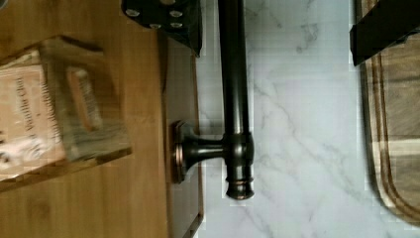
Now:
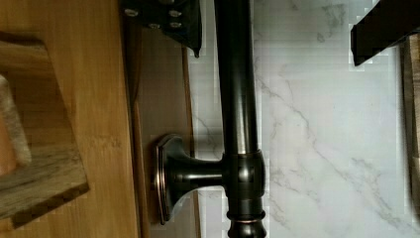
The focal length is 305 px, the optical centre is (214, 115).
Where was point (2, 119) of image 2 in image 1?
[83, 99]
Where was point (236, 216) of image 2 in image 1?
[232, 179]
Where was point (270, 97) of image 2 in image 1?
[260, 96]
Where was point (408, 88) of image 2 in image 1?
[365, 89]
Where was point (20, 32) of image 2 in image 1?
[85, 42]
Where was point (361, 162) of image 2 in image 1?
[330, 147]
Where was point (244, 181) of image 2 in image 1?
[238, 153]
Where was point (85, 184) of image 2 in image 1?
[130, 148]
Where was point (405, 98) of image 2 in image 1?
[364, 97]
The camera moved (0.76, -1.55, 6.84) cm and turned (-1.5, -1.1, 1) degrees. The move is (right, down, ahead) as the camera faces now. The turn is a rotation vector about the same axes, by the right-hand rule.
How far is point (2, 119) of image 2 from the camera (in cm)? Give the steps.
Match in image 1: (83, 99)
Lens distortion: small
With the camera's turn undone = (83, 99) rotated by (1.5, 1.1, -1) degrees = (89, 93)
Disparity in x = 89 - 2 = 87 px
Pixels from centre = 89 - 214 = -125 px
Depth = (focal length · move right - pixels from centre · move ahead) / disparity = (305 · 0.76 - (-125) · 6.84) / 87 = (231.8 - (-855)) / 87 = 1086.8 / 87 = 12.5 cm
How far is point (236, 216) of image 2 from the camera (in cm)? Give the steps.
Match in image 1: (232, 179)
Lens distortion: small
With the camera's turn undone = (232, 179) rotated by (1.5, 1.1, -1) degrees = (239, 170)
Disparity in y = 170 - 216 = -46 px
Pixels from centre = 170 - 115 = 55 px
Depth = (focal length · move down - pixels from centre · move ahead) / disparity = (305 · (-1.55) - 55 · 6.84) / (-46) = (-472.75 - 376.2) / (-46) = -848.95 / (-46) = 18.5 cm
